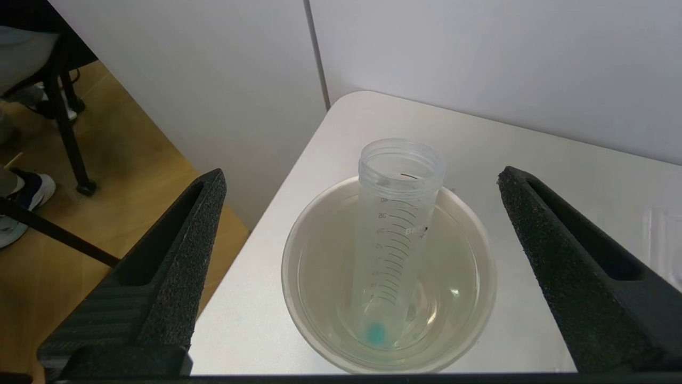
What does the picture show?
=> A clear plastic tube with black markings stands in a round whitish container on a white table, between two dark gripper fingers.
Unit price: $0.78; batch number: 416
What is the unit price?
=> $0.78
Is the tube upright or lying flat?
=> The tube is upright, leaning against the container's side.
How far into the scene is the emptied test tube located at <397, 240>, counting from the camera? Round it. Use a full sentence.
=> Seen from the camera, the emptied test tube located at <397, 240> lies at a depth of 16 centimeters.
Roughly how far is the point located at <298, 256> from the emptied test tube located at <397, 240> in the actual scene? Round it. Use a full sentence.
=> Taking depth into account, the point located at <298, 256> and the emptied test tube located at <397, 240> are 4 centimeters apart.
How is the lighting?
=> Fairly bright and even
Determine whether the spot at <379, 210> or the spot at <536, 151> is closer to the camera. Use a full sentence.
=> Looking at the spot at <379, 210> and the spot at <536, 151>, the camera sits closer to the spot at <379, 210>.
